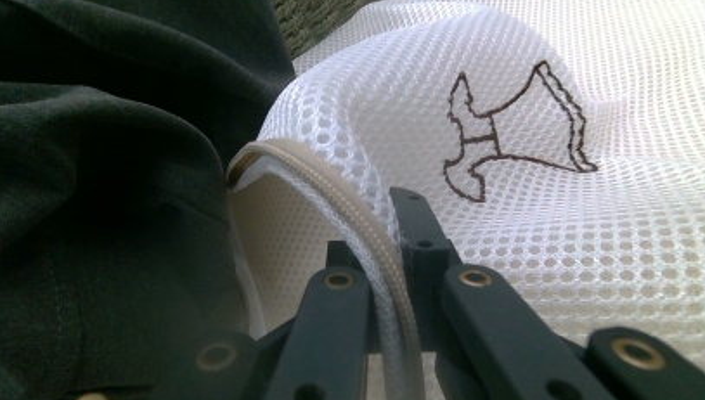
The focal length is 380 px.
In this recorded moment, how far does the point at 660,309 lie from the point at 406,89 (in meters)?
0.109

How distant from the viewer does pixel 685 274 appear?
0.096 meters

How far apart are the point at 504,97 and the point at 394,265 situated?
13.7 cm

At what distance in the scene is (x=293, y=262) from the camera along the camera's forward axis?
158mm

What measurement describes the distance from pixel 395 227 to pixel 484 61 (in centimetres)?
12.6

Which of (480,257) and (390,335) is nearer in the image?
(390,335)

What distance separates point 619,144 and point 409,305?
0.588 ft

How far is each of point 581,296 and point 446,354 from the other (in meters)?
0.051

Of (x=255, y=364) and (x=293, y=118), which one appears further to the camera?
(x=293, y=118)

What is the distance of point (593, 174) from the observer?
17.9cm

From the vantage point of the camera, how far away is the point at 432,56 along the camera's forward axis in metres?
0.166

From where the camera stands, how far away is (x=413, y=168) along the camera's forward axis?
16.0 centimetres

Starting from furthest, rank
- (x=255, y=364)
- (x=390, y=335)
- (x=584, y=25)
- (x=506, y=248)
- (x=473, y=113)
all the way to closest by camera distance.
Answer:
(x=584, y=25), (x=473, y=113), (x=506, y=248), (x=390, y=335), (x=255, y=364)

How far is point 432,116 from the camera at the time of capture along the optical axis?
163 millimetres

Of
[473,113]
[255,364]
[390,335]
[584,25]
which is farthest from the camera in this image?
[584,25]

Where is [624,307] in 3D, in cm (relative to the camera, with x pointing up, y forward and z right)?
(-2.8, 9.7, 7.1)

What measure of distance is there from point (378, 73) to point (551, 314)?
0.101 meters

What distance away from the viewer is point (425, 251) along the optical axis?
0.080 meters

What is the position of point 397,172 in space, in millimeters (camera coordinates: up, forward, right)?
(11, 152, 18)

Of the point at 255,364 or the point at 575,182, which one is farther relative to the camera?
the point at 575,182

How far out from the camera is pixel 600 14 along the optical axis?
24.1 centimetres

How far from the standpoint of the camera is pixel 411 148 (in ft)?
0.515

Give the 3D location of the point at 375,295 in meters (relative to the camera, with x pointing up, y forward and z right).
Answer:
(-0.020, 0.081, 0.005)
